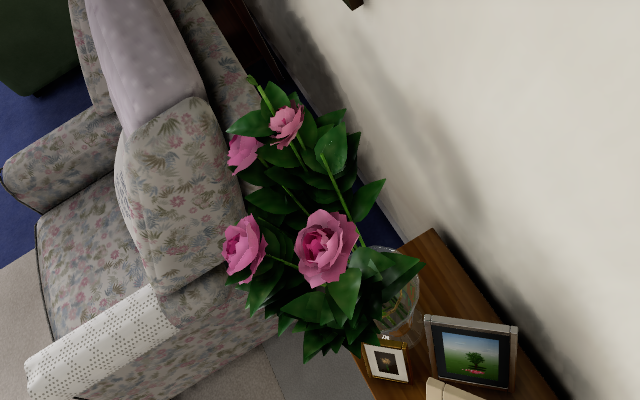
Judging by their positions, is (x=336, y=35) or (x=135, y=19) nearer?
(x=336, y=35)

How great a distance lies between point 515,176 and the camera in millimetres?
470

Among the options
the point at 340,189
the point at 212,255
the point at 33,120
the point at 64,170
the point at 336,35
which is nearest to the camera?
the point at 340,189

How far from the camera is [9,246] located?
8.057 feet

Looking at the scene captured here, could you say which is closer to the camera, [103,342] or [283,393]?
[103,342]

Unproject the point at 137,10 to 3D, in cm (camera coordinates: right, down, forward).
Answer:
(-39.6, -41.2, 115.2)

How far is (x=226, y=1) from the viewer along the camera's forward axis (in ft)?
8.141

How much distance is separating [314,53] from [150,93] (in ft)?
1.369

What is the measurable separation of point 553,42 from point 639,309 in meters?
0.219

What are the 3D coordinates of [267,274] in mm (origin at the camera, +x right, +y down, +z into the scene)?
(-69, 97, 693)

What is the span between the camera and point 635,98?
0.254 meters

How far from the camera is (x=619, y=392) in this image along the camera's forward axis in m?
0.552

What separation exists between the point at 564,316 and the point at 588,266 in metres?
0.172

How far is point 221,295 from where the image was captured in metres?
1.358

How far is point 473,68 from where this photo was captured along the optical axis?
0.417 metres

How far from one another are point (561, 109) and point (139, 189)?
909mm

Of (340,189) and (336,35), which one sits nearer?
(340,189)

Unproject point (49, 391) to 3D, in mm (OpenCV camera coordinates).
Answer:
(-685, 485, 1344)

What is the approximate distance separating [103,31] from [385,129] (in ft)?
2.252

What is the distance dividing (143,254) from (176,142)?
33.9cm

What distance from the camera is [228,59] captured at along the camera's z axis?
1158 mm

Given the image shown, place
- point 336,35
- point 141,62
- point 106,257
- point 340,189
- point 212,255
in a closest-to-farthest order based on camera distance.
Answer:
point 340,189 → point 336,35 → point 141,62 → point 212,255 → point 106,257

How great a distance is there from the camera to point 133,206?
3.664 feet
